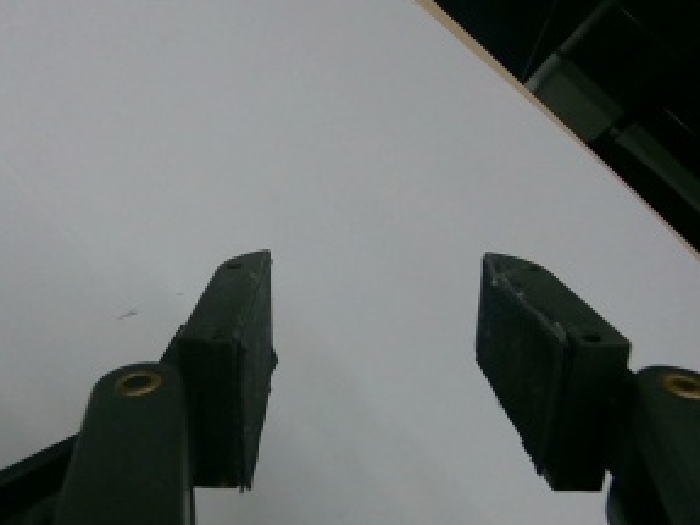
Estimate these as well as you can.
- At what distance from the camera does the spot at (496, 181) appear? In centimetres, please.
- Roughly 33.0 centimetres.
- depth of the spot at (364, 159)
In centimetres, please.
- Roughly 27.3 centimetres.
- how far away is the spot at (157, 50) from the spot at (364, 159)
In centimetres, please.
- Roughly 11.1 centimetres.
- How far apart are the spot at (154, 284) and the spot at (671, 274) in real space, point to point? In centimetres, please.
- Roughly 36.1 centimetres.
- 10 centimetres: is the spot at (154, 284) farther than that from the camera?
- Yes.
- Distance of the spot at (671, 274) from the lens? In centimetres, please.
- Roughly 38.3 centimetres.
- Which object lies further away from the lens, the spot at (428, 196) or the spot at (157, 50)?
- The spot at (428, 196).
